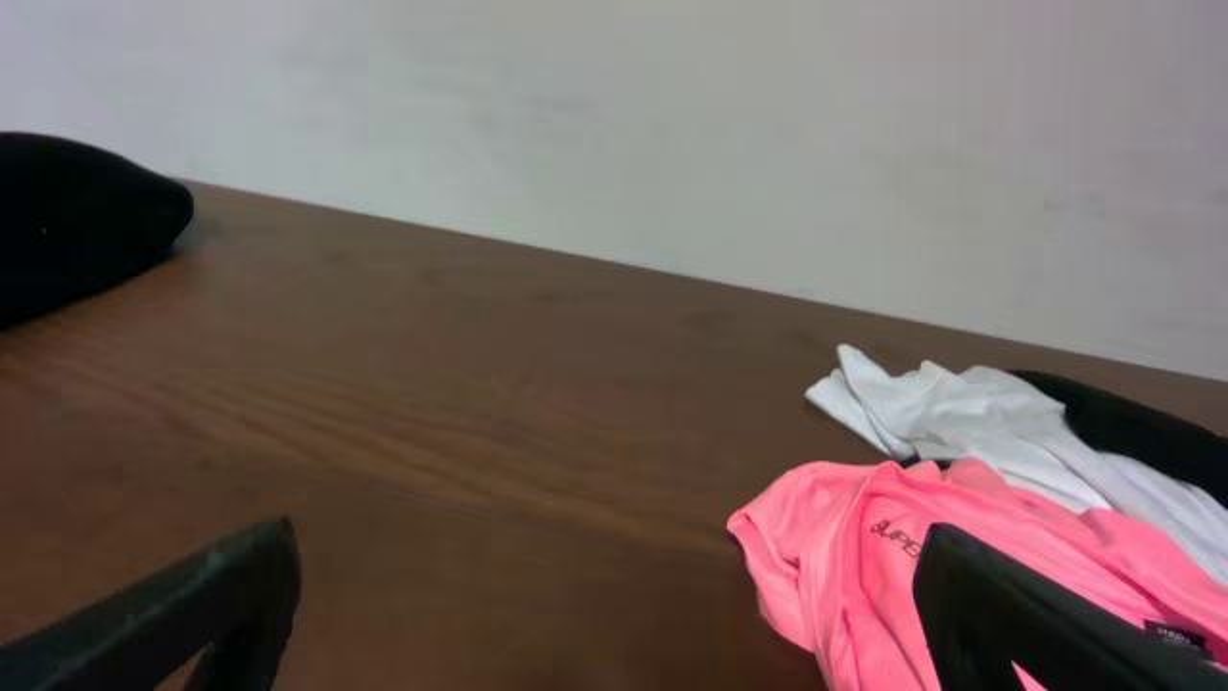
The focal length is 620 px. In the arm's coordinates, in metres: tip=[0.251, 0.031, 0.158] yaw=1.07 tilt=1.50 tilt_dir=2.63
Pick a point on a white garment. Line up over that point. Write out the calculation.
White garment: pixel (931, 413)
Going straight down, the gripper lands: below the image
Gap right in the image ≈ 0.231 m
Gap up in the image ≈ 0.280 m
Image right, in the arm's axes = (cos(yaw), sin(yaw)) = (cos(1.07), sin(1.07)) = (0.480, 0.877)
Image up, in the arm's axes = (-sin(yaw), cos(yaw)) = (-0.877, 0.480)
Move = gap right × image right + gap up × image up = 0.231 × (0.480, 0.877) + 0.280 × (-0.877, 0.480) = (-0.135, 0.337) m
Target = tip + move = (0.251, 0.031) + (-0.135, 0.337) = (0.116, 0.368) m
Distance to move = √((-0.135)² + 0.337²) = 0.363 m
Lined up before the move (within 0.02 m)? 0.363 ≥ 0.02, so no
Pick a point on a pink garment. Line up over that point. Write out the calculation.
Pink garment: pixel (829, 530)
Going straight down, the gripper lands: below the image
Gap right in the image ≈ 0.115 m
Gap up in the image ≈ 0.148 m
Image right, in the arm's axes = (cos(yaw), sin(yaw)) = (cos(1.07), sin(1.07)) = (0.480, 0.877)
Image up, in the arm's axes = (-sin(yaw), cos(yaw)) = (-0.877, 0.480)
Move = gap right × image right + gap up × image up = 0.115 × (0.480, 0.877) + 0.148 × (-0.877, 0.480) = (-0.075, 0.172) m
Target = tip + move = (0.251, 0.031) + (-0.075, 0.172) = (0.176, 0.203) m
Distance to move = √((-0.075)² + 0.172²) = 0.188 m
Lined up before the move (within 0.02 m)? 0.188 ≥ 0.02, so no
